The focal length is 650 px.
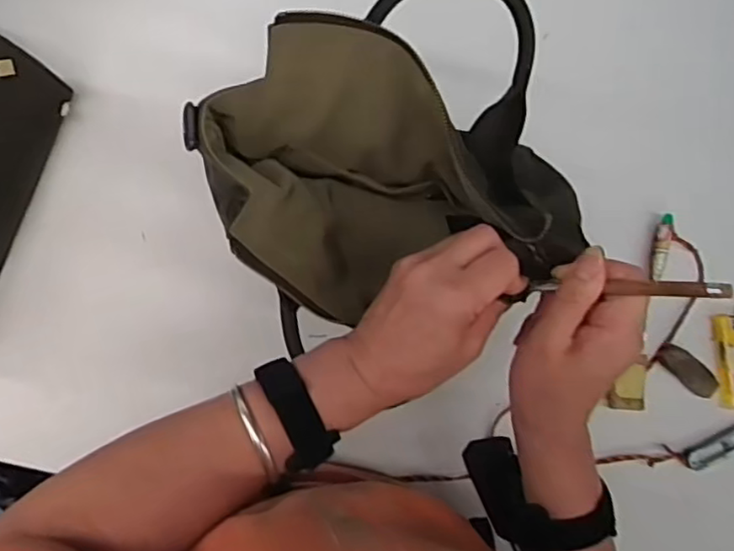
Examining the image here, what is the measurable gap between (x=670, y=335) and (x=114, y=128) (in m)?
0.499

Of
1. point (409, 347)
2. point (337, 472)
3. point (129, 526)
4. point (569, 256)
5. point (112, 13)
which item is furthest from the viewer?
point (112, 13)

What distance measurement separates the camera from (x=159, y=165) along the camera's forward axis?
53.3cm

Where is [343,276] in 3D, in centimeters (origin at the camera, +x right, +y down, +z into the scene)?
(-1.7, 0.1, 44.6)

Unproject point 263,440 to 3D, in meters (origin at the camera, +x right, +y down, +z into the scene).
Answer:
(-0.057, 0.090, 0.354)

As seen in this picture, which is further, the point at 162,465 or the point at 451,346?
the point at 451,346

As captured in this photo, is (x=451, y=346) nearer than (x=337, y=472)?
Yes

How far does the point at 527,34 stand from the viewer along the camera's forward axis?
0.395m

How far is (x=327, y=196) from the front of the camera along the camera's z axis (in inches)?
18.25

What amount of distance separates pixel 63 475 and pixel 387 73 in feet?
0.956

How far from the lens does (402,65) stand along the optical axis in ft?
1.286

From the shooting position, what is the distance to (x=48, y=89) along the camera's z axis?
1.586ft

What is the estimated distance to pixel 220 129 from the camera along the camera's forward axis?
0.406 meters

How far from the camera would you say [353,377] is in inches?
14.70

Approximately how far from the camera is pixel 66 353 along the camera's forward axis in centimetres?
52.7

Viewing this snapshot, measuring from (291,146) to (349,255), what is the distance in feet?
0.280

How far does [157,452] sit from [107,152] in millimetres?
291

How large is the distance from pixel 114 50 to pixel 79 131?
7.4cm

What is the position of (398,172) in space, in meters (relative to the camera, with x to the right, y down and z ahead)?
(0.022, -0.073, 0.463)

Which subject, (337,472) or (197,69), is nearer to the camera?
(337,472)

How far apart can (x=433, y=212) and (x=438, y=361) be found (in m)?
0.149

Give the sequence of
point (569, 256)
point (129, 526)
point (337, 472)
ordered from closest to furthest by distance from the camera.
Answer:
point (129, 526), point (569, 256), point (337, 472)

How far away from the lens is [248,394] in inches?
14.31
